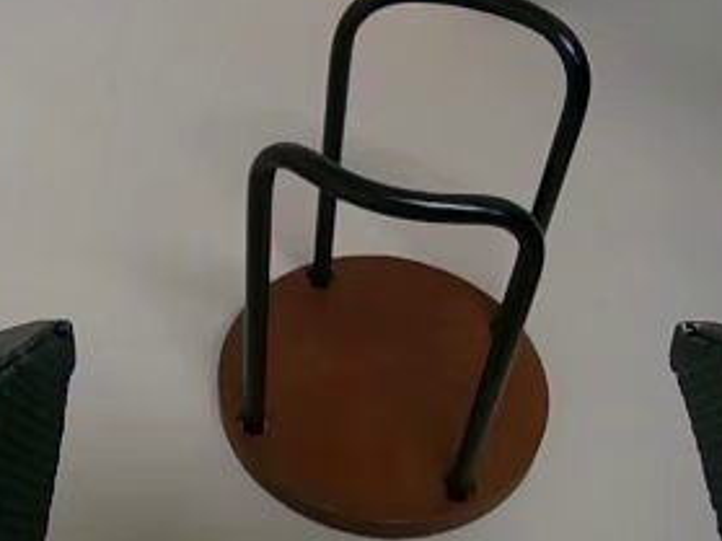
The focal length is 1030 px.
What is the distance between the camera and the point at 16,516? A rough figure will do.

That's 8 cm.

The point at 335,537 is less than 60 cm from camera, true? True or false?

true

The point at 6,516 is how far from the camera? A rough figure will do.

Maybe 8 cm.

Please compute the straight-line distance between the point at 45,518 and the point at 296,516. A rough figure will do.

I'd say 20 cm.

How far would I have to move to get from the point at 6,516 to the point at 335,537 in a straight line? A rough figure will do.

It comes to 21 cm.

